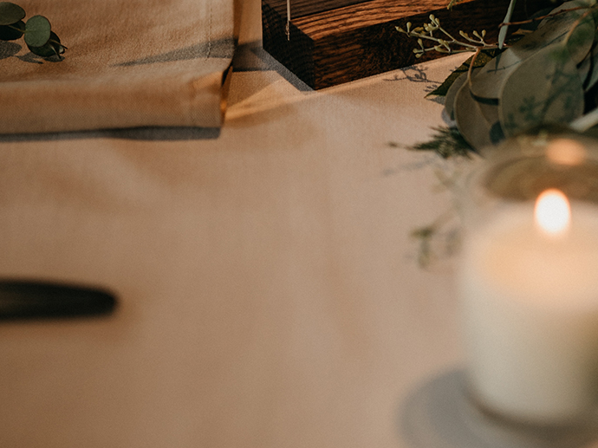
the wooden block stand z distance from camera: 62.4 centimeters
the glass votive holder located at (556, 276)–the wooden block stand located at (382, 13) distance: 16.5 centimeters
point (64, 52) to point (87, 81) dist: 2.2 centimeters
the glass votive holder located at (556, 276) vs point (314, 161) nearer: the glass votive holder located at (556, 276)
point (64, 52) distance to camera: 61.0 centimeters
point (87, 81) depth estimate: 59.2 centimeters
point (174, 248) → point (314, 161) length: 5.4 centimeters
